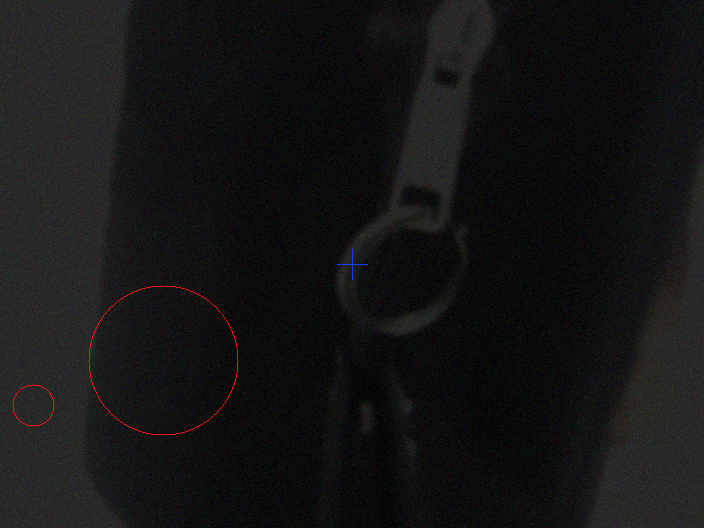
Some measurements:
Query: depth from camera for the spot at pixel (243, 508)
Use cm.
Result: 6.4
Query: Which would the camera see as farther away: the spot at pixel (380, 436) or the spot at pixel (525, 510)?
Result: spot at pixel (380, 436)
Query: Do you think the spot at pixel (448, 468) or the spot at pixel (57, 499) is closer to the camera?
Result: spot at pixel (448, 468)
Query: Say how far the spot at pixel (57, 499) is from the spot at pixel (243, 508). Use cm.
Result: 15.7
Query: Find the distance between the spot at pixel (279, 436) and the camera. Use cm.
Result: 8.3
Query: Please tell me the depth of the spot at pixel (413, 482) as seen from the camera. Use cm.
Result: 7.1
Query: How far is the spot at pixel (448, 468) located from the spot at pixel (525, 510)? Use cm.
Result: 1.2
